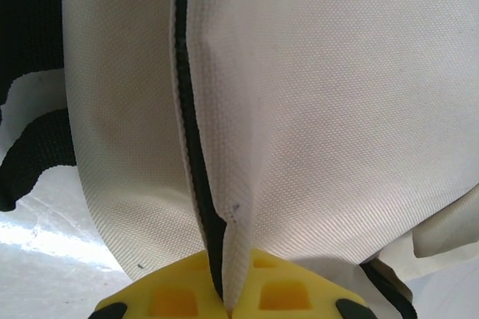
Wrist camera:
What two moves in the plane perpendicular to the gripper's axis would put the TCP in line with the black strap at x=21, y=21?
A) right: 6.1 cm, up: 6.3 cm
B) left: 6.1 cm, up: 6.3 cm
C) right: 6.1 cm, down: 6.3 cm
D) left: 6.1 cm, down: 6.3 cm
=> B
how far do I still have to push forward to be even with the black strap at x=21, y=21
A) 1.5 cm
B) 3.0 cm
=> B
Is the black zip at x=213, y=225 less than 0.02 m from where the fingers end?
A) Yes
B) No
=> B
